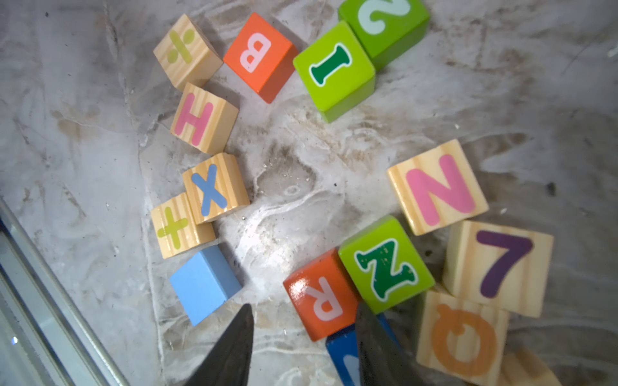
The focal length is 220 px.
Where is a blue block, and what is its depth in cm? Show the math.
Pixel: (204, 283)
Opposite edges: (190, 259), (218, 307)
Apparent size = sqrt((218 - 190)^2 + (307 - 259)^2) = 56 px
Real size ≈ 3.0 cm
Distance from the camera = focal length * real size / apparent size = 220 * 3.0 / 56 = 11.8 cm
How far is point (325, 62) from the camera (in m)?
0.10
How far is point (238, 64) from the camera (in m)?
0.12
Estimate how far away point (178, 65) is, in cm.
12.7
